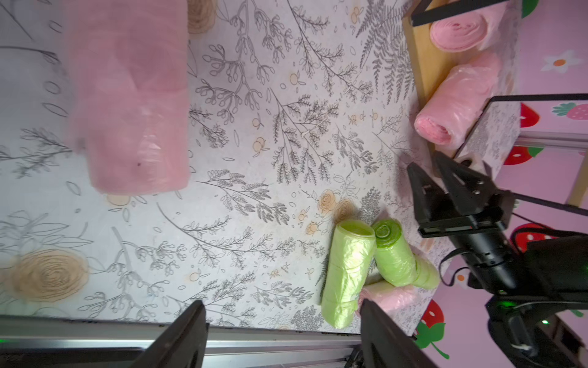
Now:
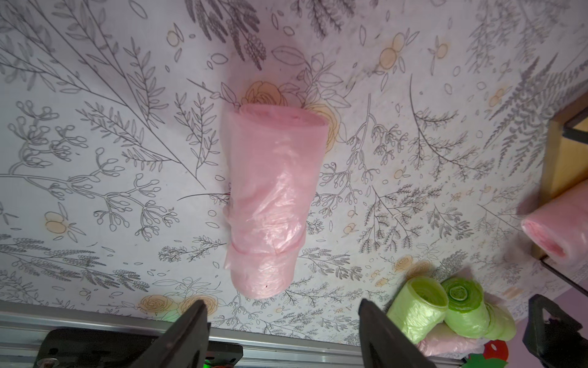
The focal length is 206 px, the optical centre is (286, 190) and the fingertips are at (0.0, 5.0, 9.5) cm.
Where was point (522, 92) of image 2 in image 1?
[372, 16]
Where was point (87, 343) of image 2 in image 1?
out of view
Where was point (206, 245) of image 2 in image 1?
[49, 147]
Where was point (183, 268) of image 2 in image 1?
[7, 190]
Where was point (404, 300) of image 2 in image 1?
[337, 244]
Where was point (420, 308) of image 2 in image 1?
[351, 243]
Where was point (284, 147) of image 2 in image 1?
out of view
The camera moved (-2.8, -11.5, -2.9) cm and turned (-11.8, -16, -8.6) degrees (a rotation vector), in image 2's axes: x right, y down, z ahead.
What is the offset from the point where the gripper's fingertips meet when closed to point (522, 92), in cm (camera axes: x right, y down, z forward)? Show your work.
Same point in image 1: (372, 16)
Lens distortion: small
Corrected for the turn = (372, 16) rotated by (11.8, 16, 8.6) degrees = (536, -105)
Disparity in y = -105 - 92 = -197 px
Pixels from centre = -105 - 190 = -295 px
Depth = (focal length * move down - pixels from centre * move ahead) / disparity = (206 * (-11.5) - (-295) * (-2.9)) / (-197) = (-2369 - 855.5) / (-197) = -3224.5 / (-197) = 16.4 cm
Right of the camera ≈ 18.8 cm
Down from the camera ≈ -7.4 cm
From the fingertips = (right, down, depth) - fingertips = (18.8, -7.4, 16.4) - (0.0, 5.0, 9.5) = (18.8, -12.4, 6.9) cm
Between the fingers? no
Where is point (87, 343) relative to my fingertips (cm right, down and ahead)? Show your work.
Same point in image 1: out of view, so can't triangulate
Depth by eye ≈ 19.4 cm
Right of the camera ≈ -18.9 cm
Down from the camera ≈ 13.5 cm
From the fingertips = (right, down, depth) - fingertips = (-18.9, 13.5, 19.4) - (0.0, 5.0, 9.5) = (-18.9, 8.5, 9.9) cm
Between the fingers? no
